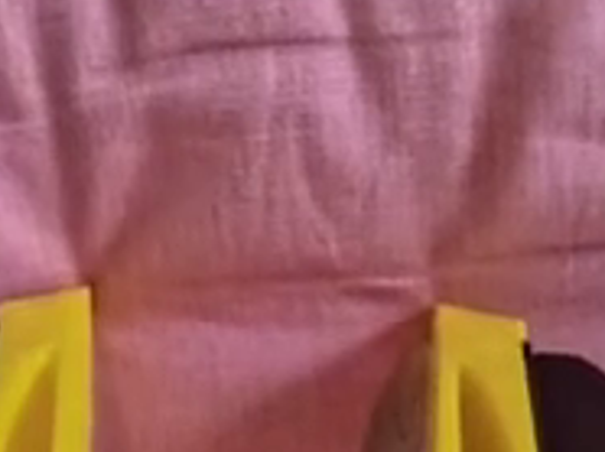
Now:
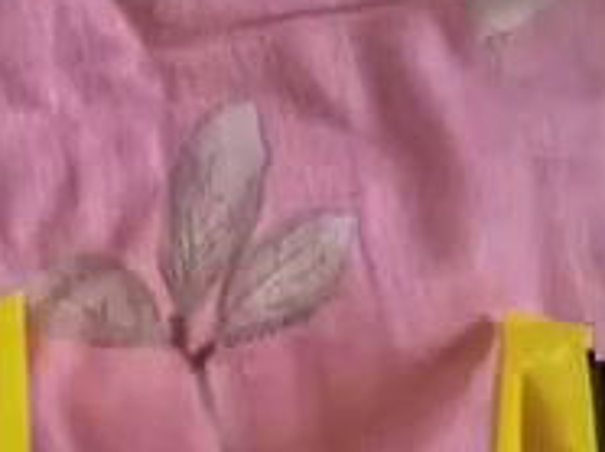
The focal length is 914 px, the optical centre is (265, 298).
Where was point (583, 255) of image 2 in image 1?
out of view
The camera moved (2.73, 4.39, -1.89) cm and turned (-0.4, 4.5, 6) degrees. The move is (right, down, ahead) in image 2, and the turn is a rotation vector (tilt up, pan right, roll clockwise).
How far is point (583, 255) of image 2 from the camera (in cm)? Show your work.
Same point in image 1: out of view, so can't triangulate
Depth ~ 18.1 cm
